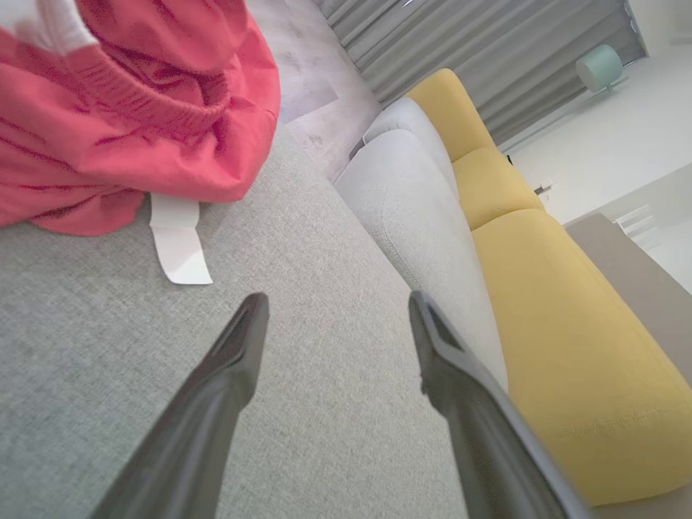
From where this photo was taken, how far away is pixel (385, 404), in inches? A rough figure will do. 10 in
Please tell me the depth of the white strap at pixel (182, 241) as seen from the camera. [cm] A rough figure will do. 18 cm
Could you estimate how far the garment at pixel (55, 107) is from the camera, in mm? 105 mm
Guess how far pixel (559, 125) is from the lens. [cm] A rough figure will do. 291 cm
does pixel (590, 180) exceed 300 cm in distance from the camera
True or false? false
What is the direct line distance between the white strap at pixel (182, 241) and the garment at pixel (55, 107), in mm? 81 mm
